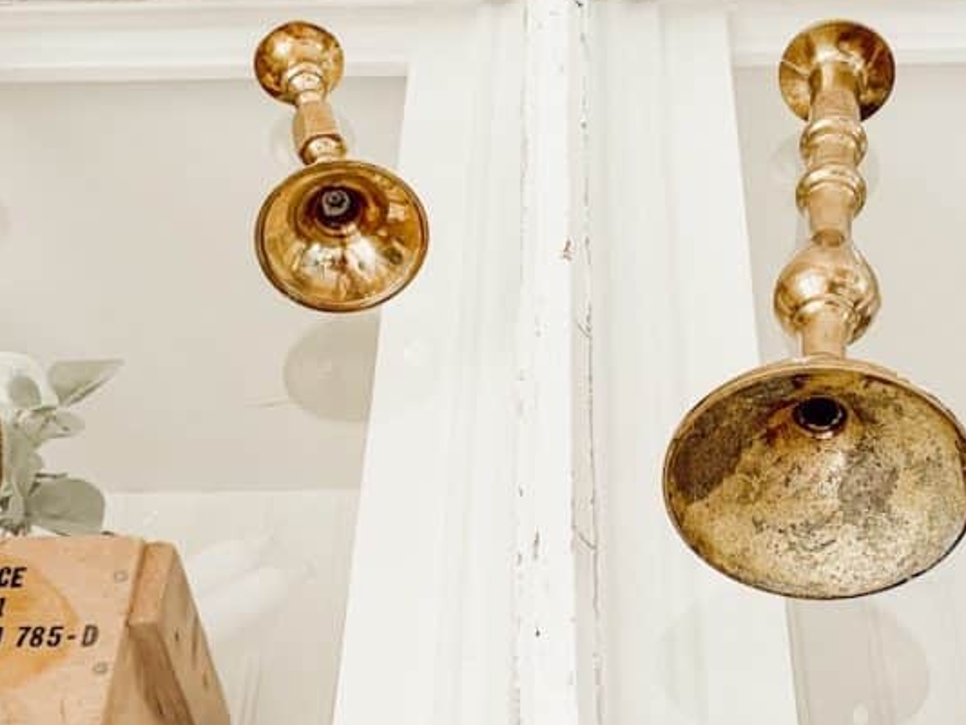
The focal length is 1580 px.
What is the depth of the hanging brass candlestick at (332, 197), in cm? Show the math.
Opposite edges: (327, 30), (325, 315)
Real span ≈ 14.5 cm
Span in the image = √((327 - 325)² + (315 - 30)²) = 285 px
Depth = focal length · real span / span in the image = 1580 · 14.5 / 285 = 80.4 cm
